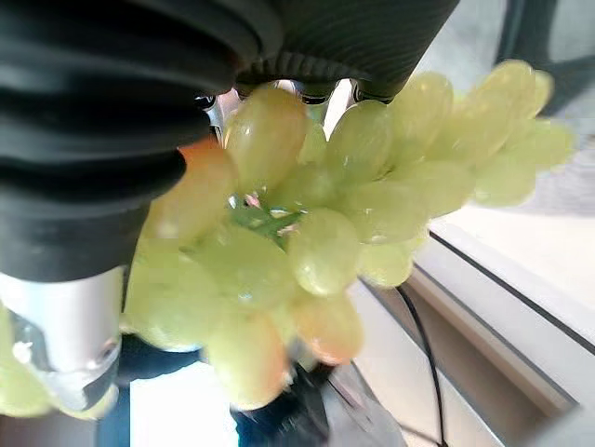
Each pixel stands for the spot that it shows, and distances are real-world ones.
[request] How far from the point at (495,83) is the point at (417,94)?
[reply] about 0.9 inches
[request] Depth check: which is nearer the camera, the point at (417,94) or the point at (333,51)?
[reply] the point at (333,51)
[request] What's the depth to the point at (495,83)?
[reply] about 3.6 inches
